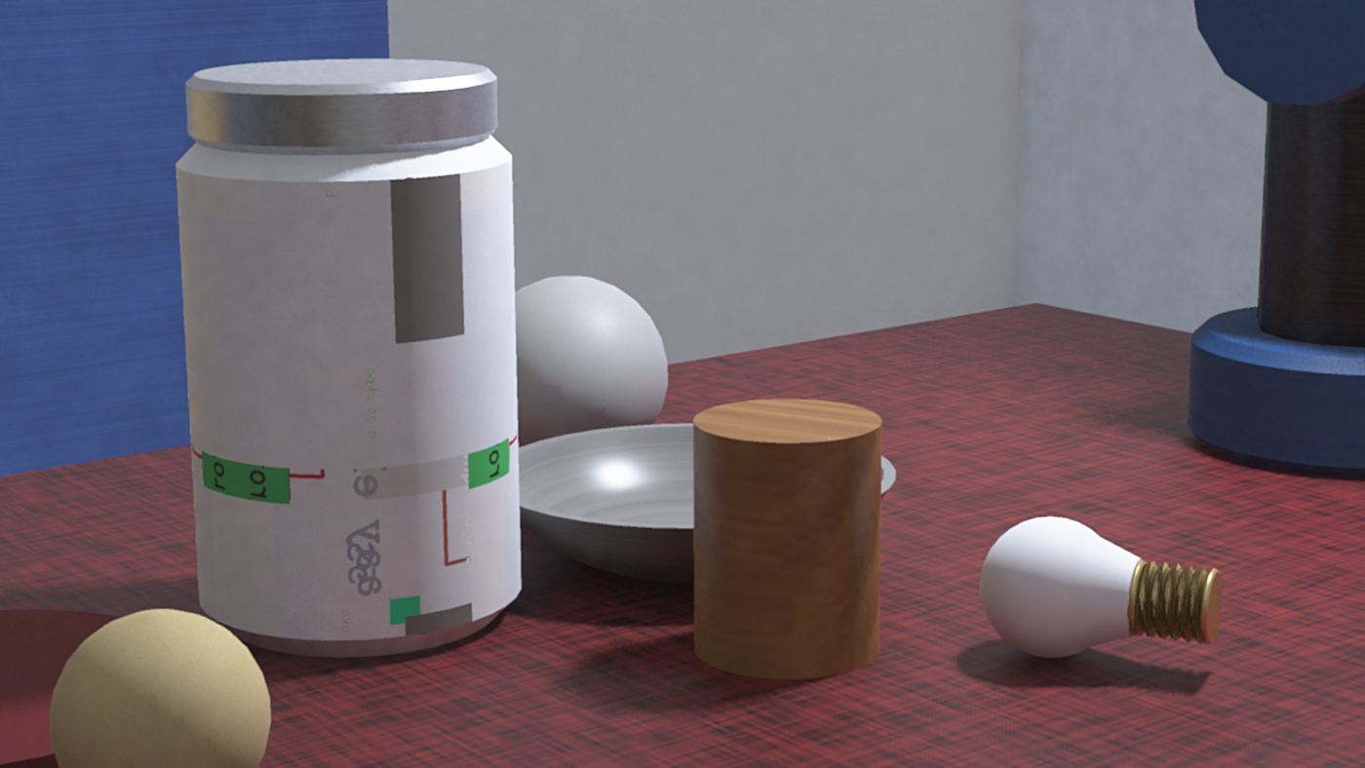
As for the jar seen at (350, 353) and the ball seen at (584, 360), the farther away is the ball.
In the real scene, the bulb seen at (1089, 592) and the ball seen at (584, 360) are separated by 0.194 m, point to point.
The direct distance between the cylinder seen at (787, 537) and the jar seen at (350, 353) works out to 0.102 m.
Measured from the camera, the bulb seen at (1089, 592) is 0.508 m away.
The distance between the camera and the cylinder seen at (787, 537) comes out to 0.504 m.
